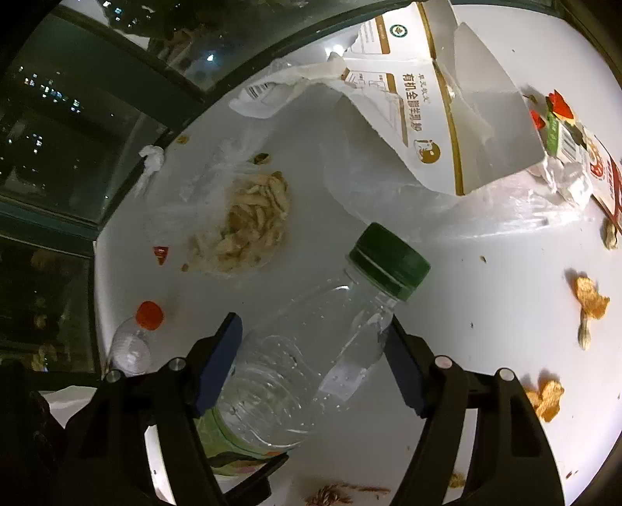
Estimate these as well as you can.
which farther the surface at (x=421, y=233) or the green cap ... The surface at (x=421, y=233)
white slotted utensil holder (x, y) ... Not in the image
depth to the surface at (x=140, y=270) ... 0.287 meters
the surface at (x=136, y=101) observed depth ... 0.214 meters
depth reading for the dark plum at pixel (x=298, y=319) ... Dark plum not found
range the surface at (x=208, y=239) to the torn white carton at pixel (x=447, y=117) ... 0.209 meters
